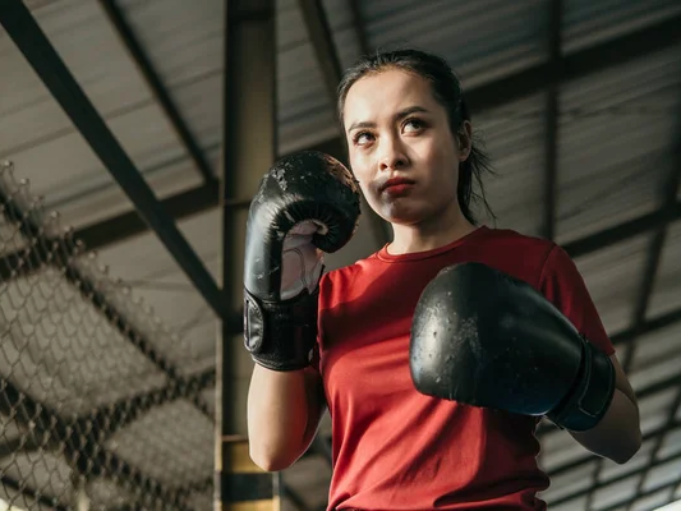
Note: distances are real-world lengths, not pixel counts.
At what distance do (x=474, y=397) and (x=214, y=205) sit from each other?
5.15 meters

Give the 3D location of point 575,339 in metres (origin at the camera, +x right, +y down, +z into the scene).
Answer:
(0.29, 0.10, 1.14)

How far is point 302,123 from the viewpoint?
5956 millimetres

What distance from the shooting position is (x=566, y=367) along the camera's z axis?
1108 mm

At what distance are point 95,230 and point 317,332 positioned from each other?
4904 mm

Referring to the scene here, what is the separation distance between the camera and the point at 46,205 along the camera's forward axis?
226 inches

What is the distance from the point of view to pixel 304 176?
129 cm

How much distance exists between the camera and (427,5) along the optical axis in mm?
5514

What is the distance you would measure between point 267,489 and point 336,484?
199 centimetres

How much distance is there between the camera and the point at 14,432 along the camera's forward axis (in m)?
7.13

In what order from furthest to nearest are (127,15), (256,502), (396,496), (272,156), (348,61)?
(348,61) > (127,15) > (272,156) > (256,502) > (396,496)

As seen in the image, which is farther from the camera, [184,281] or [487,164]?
[184,281]

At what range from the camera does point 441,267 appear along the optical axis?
1.30 m

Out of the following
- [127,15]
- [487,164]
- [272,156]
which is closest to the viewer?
[487,164]

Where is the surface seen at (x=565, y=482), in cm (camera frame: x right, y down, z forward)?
(369, 372, 1513)

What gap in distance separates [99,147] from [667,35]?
4.48 metres

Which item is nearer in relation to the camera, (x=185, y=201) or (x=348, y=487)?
(x=348, y=487)

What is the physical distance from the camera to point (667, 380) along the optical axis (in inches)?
504

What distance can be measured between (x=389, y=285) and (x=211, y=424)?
6625mm

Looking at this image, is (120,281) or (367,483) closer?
(367,483)

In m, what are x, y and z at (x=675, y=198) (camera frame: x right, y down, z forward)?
(3.08, -0.52, 8.48)

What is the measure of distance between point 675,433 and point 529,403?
15508 millimetres

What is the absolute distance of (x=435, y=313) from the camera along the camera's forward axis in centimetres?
109
